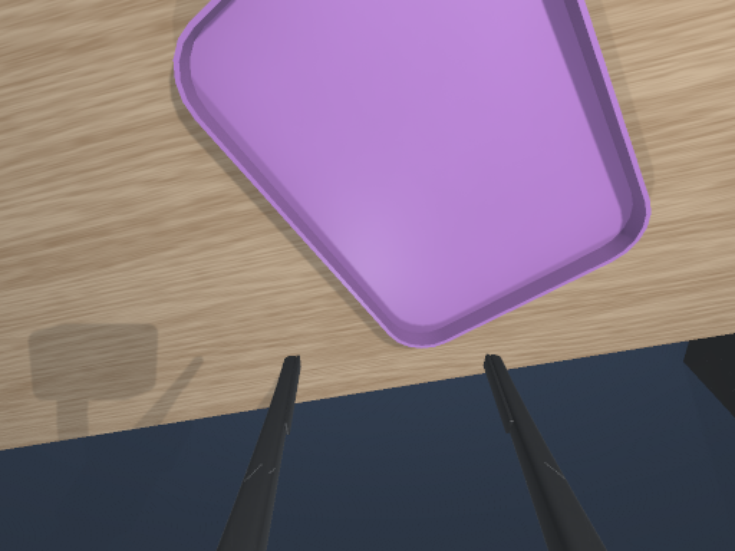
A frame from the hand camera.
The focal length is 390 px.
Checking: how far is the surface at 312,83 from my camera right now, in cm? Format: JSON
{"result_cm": 24.2}
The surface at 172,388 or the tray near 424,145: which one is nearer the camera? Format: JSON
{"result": "tray near 424,145"}
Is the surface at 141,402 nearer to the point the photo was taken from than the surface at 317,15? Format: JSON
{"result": false}
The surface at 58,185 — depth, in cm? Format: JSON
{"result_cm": 27.9}
